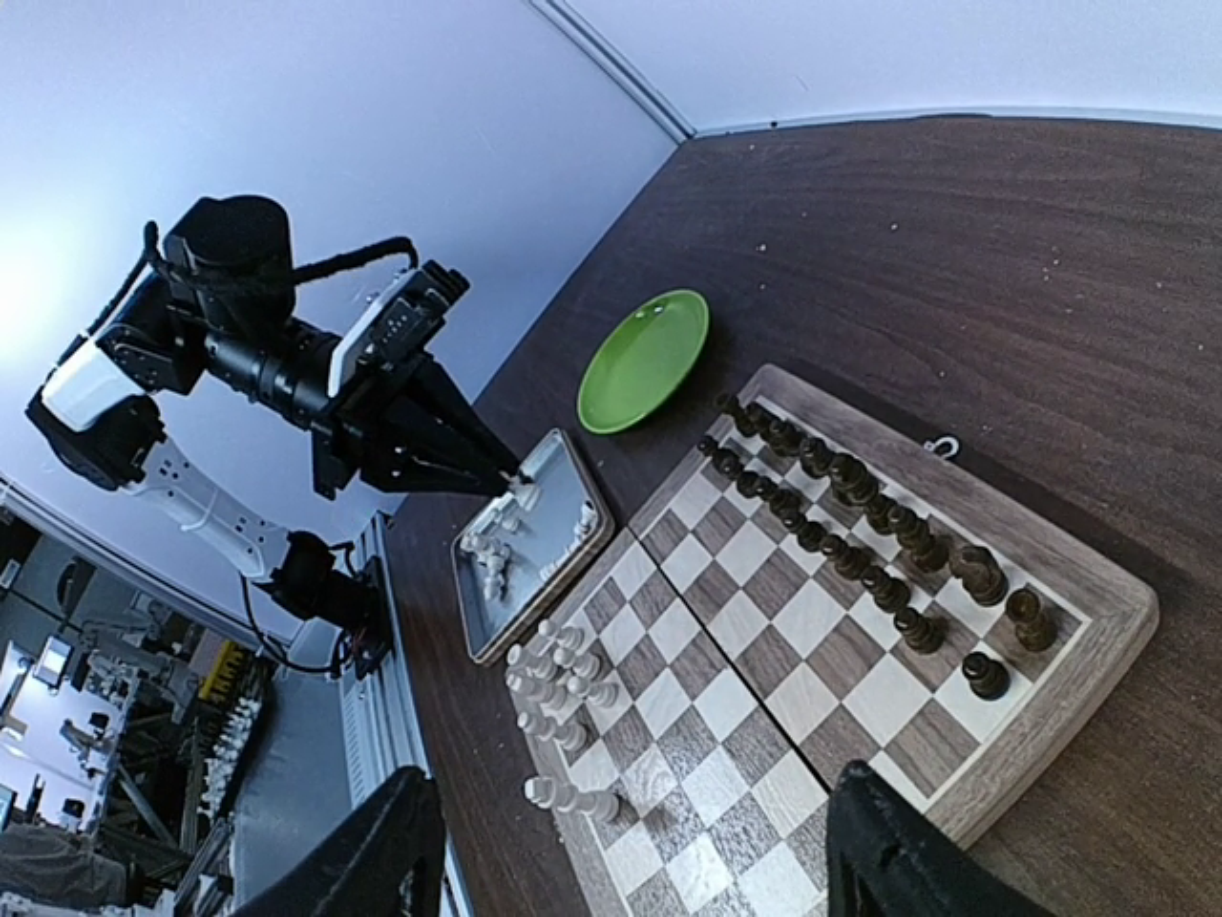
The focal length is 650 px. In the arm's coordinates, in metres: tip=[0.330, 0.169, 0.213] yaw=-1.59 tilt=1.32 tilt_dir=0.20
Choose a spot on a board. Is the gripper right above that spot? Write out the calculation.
Board: at (825, 669)
Spot straight below the gripper: (966, 870)
Offset right in the image ≈ -0.035 m
Offset up in the image ≈ 0.102 m
Image right, in the arm's axes = (cos(yaw), sin(yaw)) = (cos(-1.59), sin(-1.59)) = (-0.019, -1.000)
Image up, in the arm's axes = (-sin(yaw), cos(yaw)) = (1.000, -0.019)
Move = offset right * image right + offset up * image up = -0.035 * (-0.019, -1.000) + 0.102 * (1.000, -0.019) = (0.103, 0.033) m
New position = tip + move = (0.330, 0.169) + (0.103, 0.033) = (0.433, 0.202) m
Distance to move = sqrt(0.103^2 + 0.033^2) = 0.108 m
Lined up (within 0.02 m)? 0.108 >= 0.02, so no
